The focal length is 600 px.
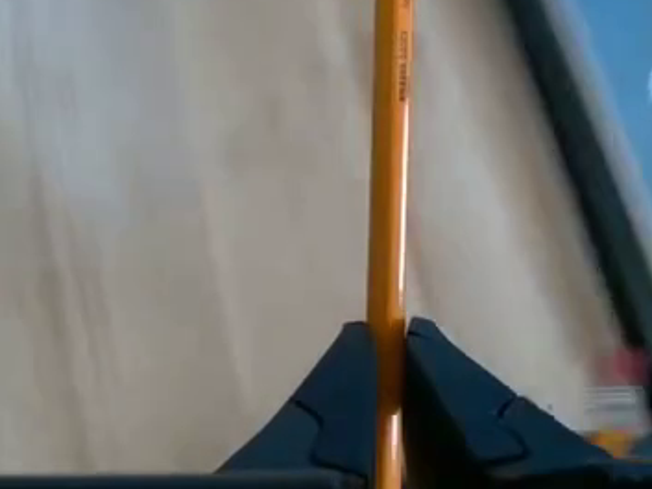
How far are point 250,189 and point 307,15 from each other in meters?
0.099

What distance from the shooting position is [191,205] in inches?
10.31

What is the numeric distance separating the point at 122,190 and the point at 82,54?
0.068 m

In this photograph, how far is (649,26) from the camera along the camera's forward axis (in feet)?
4.994

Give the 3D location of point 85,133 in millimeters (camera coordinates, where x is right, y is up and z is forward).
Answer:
(-104, 48, 260)

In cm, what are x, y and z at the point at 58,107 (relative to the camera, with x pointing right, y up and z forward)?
(-11.6, 5.9, 26.1)

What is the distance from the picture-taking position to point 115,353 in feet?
0.782

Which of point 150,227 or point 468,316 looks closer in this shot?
point 150,227

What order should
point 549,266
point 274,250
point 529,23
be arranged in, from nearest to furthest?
1. point 274,250
2. point 549,266
3. point 529,23

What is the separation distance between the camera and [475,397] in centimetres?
7.6

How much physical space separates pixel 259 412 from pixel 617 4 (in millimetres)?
1635

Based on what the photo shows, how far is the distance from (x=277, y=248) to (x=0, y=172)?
0.388 feet

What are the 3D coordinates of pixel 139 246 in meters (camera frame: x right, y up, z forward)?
(-0.078, -0.001, 0.252)

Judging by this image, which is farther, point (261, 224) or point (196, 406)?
point (261, 224)

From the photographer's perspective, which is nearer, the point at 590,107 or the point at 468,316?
the point at 468,316

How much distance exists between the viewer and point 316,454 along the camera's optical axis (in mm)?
62

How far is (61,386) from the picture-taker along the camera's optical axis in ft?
0.756

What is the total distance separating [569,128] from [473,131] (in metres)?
0.050

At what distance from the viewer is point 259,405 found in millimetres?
245

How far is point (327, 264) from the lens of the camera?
0.268 metres

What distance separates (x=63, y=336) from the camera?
23.5 centimetres

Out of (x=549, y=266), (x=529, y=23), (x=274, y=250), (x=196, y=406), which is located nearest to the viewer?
(x=196, y=406)

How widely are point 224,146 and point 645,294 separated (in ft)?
0.699
